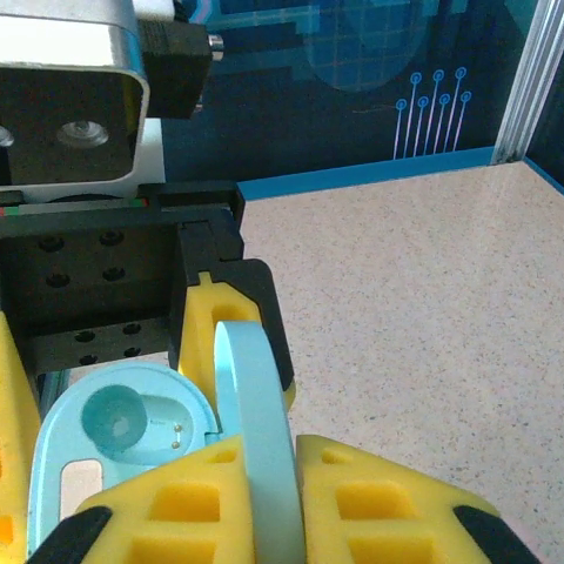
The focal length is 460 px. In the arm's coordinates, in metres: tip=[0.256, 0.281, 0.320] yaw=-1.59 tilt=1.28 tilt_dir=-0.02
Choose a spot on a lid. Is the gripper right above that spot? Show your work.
Lid: pixel (248, 400)
Spot straight below the gripper: (279, 457)
Error right in the picture ≈ -0.005 m
Error up in the picture ≈ -0.001 m
Picture right, in the arm's axes = (cos(yaw), sin(yaw)) = (cos(-1.59), sin(-1.59)) = (-0.019, -1.000)
Picture up, in the arm's axes = (-sin(yaw), cos(yaw)) = (1.000, -0.019)
Move = error right × picture right + error up × picture up = -0.005 × (-0.019, -1.000) + (-0.001) × (1.000, -0.019) = (-0.001, 0.005) m
Goal = tip + move = (0.256, 0.281) + (-0.001, 0.005) = (0.255, 0.286) m
Distance to move = √((-0.001)² + 0.005²) = 0.005 m
Lined up (within 0.02 m)? 0.005 < 0.02, so yes
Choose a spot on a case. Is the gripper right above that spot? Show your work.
Case: pixel (120, 430)
Spot straight below the gripper: (279, 457)
Error right in the picture ≈ -0.038 m
Error up in the picture ≈ 0.011 m
Picture right, in the arm's axes = (cos(yaw), sin(yaw)) = (cos(-1.59), sin(-1.59)) = (-0.019, -1.000)
Picture up, in the arm's axes = (-sin(yaw), cos(yaw)) = (1.000, -0.019)
Move = error right × picture right + error up × picture up = -0.038 × (-0.019, -1.000) + 0.011 × (1.000, -0.019) = (0.012, 0.038) m
Goal = tip + move = (0.256, 0.281) + (0.012, 0.038) = (0.268, 0.319) m
Distance to move = √(0.012² + 0.038²) = 0.040 m
Lined up (within 0.02 m)? 0.040 ≥ 0.02, so no
